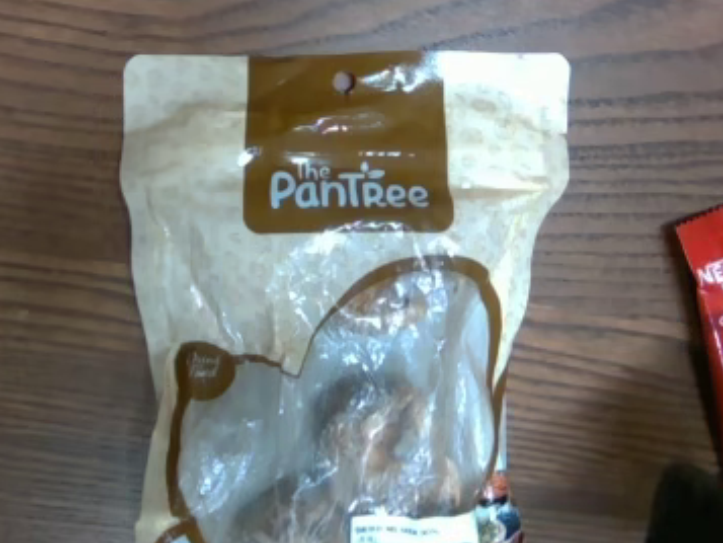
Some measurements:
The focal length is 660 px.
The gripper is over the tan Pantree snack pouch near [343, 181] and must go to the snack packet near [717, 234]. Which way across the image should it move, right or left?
right
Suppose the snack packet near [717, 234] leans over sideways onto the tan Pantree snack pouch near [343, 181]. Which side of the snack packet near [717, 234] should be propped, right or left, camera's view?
left
